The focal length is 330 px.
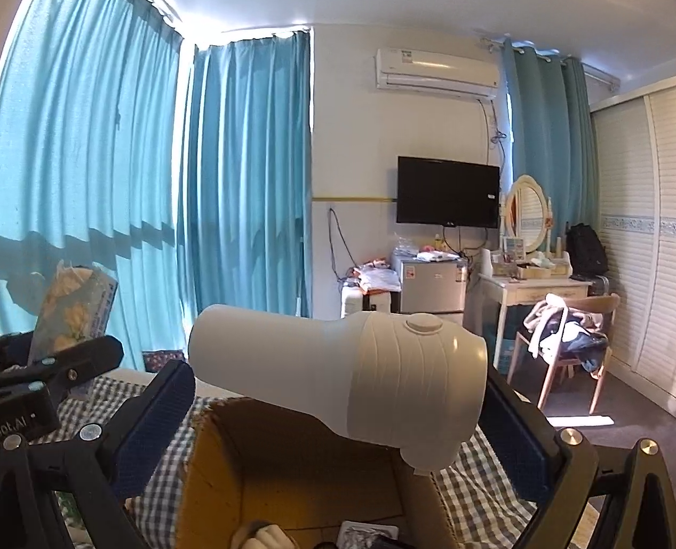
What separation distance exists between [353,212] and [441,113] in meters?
0.946

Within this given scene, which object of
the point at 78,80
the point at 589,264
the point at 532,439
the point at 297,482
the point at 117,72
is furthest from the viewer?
the point at 589,264

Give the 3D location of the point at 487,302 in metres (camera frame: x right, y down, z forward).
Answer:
(1.001, 0.188, 2.055)

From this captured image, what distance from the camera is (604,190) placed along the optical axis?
6.379ft

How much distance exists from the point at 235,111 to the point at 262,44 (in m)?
0.588

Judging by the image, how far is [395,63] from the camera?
1.831 meters

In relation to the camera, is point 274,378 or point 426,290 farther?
point 426,290

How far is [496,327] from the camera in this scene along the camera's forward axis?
1.925m

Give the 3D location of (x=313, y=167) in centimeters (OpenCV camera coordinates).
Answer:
(-16.1, -70.6, 211.0)

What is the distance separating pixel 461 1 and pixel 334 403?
95.27 inches

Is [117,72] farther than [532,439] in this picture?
Yes

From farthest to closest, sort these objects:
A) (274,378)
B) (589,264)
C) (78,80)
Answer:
1. (589,264)
2. (78,80)
3. (274,378)

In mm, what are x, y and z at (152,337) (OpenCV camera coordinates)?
(-1179, 406, 1844)

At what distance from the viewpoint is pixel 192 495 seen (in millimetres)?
242

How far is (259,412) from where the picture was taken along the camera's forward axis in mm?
349

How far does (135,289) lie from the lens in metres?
1.630

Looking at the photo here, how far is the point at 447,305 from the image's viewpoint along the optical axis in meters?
1.852

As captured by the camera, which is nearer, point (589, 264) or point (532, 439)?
point (532, 439)

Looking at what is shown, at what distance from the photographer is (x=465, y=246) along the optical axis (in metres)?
2.157

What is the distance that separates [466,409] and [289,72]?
2.474m

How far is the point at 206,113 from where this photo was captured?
2077mm

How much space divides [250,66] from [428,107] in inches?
52.20

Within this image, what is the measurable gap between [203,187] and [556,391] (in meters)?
2.806
